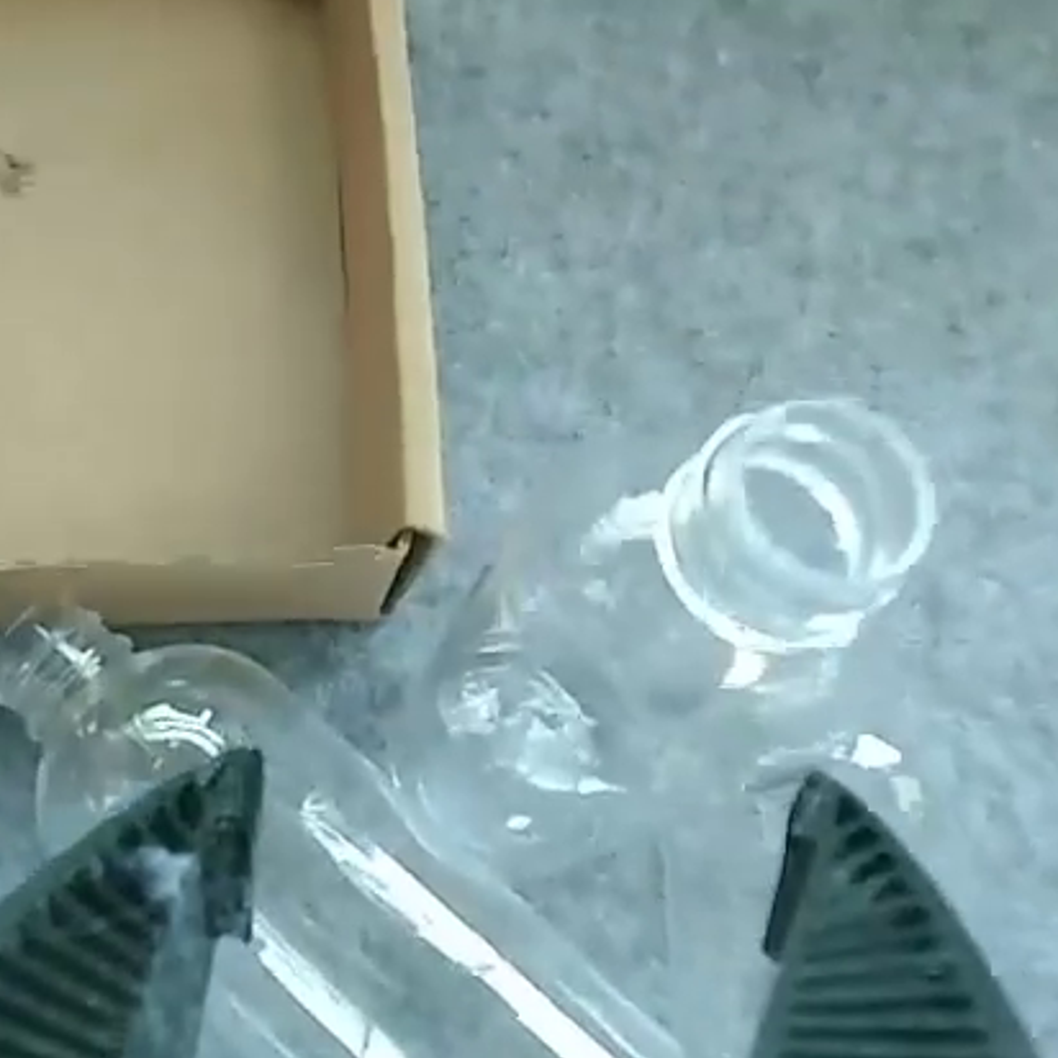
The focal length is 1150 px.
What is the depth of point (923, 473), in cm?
22.4
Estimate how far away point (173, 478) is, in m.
0.21
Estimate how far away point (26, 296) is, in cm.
21.7
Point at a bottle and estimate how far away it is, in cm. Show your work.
Pixel: (404, 1002)
Edges: (215, 1026), (404, 823)
Size in pixels = √((404 - 215)² + (1026 - 823)²) = 277 px
True size ≈ 4.3 cm
Depth = focal length × true size / size in pixels = 1150 × 4.3 / 277 = 17.9 cm
